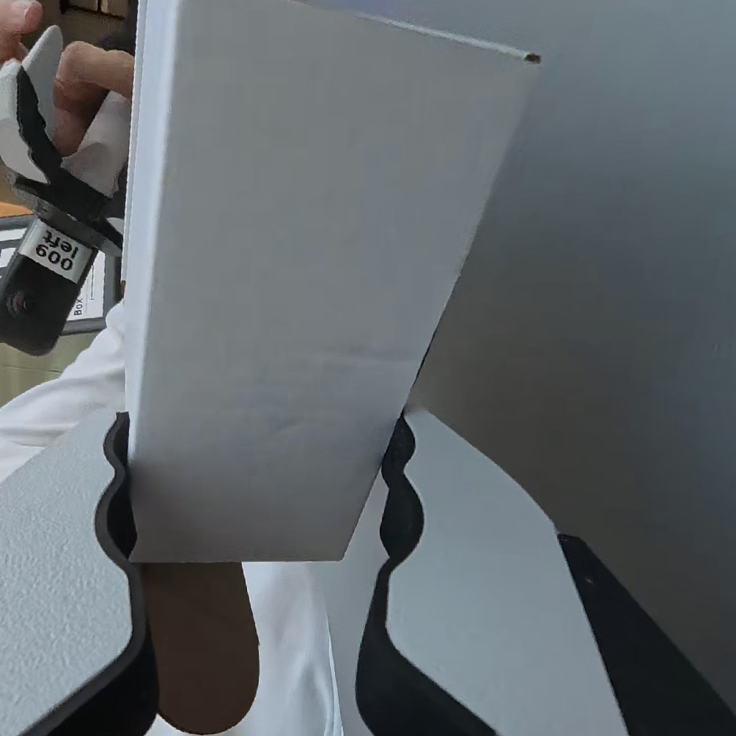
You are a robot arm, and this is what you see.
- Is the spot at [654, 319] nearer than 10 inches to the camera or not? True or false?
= true
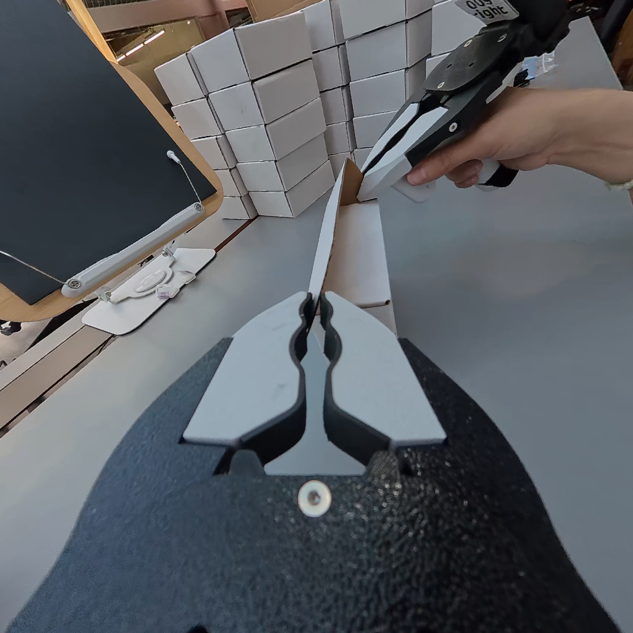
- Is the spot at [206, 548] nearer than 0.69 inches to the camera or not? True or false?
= false
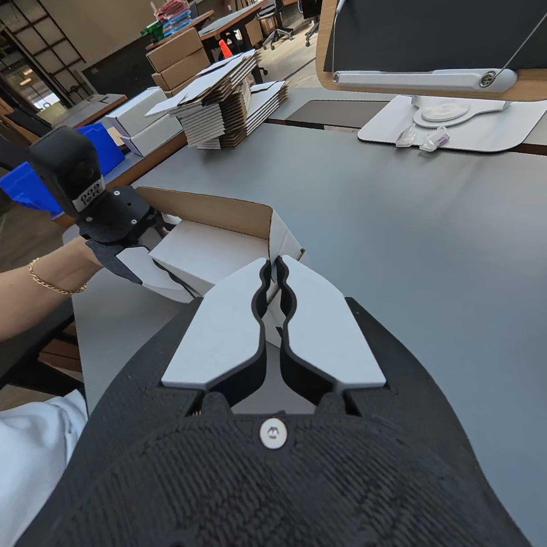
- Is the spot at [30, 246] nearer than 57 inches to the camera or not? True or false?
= false
